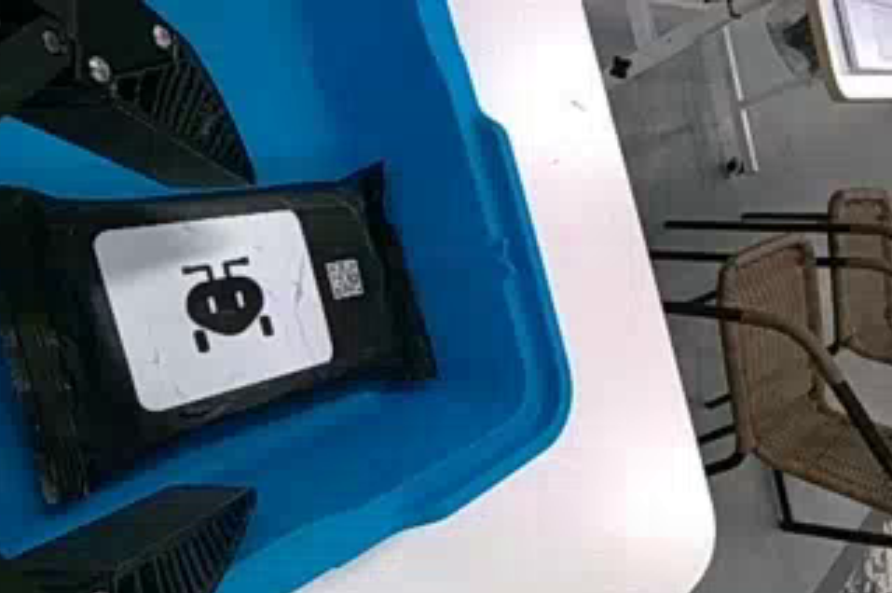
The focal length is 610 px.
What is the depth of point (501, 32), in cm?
33.9
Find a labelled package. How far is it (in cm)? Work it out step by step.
Location: (188, 306)
Opposite edges: (8, 349), (394, 237)
Span in pixels = sqrt((394 - 8)^2 + (349 - 237)^2) = 402 px
Real span ≈ 13.5 cm
Depth = focal length * real span / span in pixels = 610 * 13.5 / 402 = 20.5 cm
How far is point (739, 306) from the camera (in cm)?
112.9
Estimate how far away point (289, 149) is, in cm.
24.8
